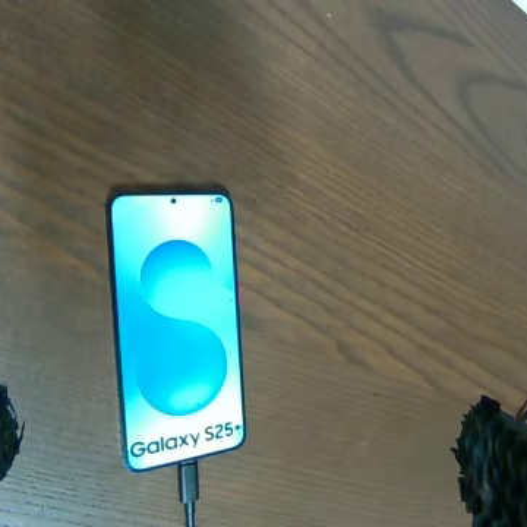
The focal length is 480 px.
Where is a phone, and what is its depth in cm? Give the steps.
Pixel: (172, 239)
Edge pixels: (168, 189), (184, 459)
Span in the image = √((184 - 168)² + (459 - 189)²) = 270 px
True span ≈ 15.7 cm
Distance from the camera = focal length · true span / span in the image = 480 · 15.7 / 270 = 27.9 cm
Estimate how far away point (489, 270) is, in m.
0.405
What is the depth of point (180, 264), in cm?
27.5
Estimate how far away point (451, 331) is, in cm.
38.4
